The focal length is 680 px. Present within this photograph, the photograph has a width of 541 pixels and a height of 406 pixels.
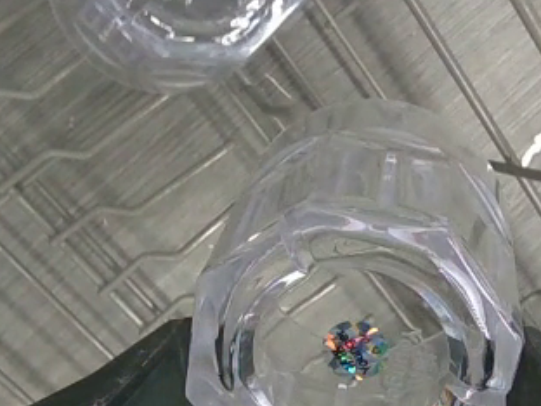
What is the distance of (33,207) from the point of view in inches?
12.98

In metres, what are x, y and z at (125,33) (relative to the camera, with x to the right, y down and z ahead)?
(-0.039, -0.046, 0.197)

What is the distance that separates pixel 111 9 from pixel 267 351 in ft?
0.361

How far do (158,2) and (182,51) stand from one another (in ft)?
0.047

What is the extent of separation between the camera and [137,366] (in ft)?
0.380

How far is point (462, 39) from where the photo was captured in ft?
1.163

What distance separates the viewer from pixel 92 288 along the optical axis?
1.116 ft

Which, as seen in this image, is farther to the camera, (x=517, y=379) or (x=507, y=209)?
(x=507, y=209)

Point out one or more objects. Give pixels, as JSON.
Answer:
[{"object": "clear tumbler", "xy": [356, 311]}]

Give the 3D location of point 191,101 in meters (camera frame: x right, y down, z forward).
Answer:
(-0.036, -0.047, 0.335)

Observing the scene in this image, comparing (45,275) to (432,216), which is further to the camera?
(45,275)

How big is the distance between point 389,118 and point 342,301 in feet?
0.172

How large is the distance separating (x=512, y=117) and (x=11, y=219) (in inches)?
10.26

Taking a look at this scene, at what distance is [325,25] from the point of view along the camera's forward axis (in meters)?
0.341

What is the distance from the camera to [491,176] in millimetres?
158

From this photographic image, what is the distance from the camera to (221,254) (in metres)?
0.132

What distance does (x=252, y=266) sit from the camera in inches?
4.98

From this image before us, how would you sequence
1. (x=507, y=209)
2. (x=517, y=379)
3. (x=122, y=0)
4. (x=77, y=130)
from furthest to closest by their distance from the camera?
(x=507, y=209), (x=77, y=130), (x=122, y=0), (x=517, y=379)
